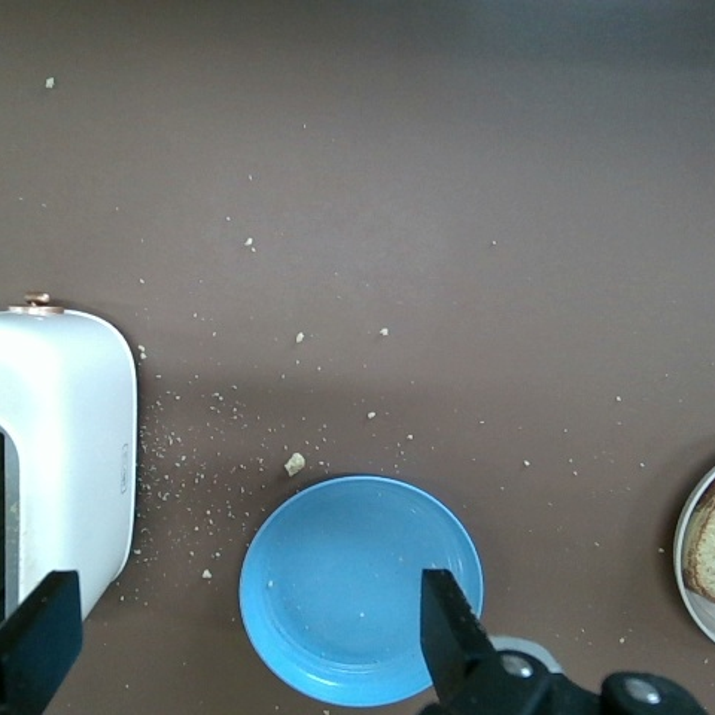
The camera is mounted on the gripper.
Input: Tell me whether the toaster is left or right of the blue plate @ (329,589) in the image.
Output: left
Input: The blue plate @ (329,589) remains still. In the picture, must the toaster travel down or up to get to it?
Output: down
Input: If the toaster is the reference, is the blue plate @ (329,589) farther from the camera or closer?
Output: farther
